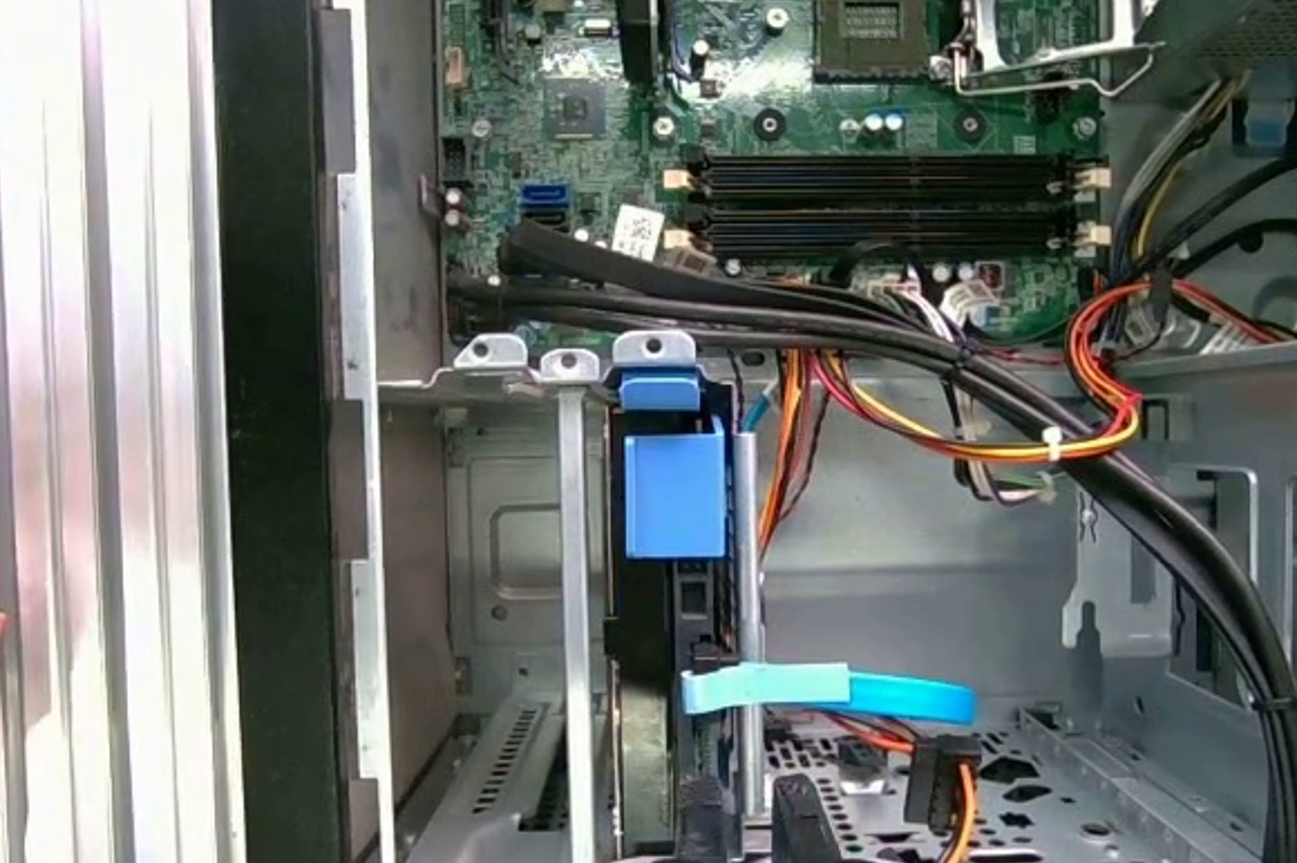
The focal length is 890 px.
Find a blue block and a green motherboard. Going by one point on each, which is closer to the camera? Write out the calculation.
Blue block: pixel (674, 468), depth ≈ 18.7 cm
Green motherboard: pixel (544, 108), depth ≈ 32.0 cm
Comparison: 18.7 < 32.0
Answer: blue block
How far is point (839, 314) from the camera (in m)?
0.269
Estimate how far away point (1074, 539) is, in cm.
29.2
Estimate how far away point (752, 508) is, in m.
0.199
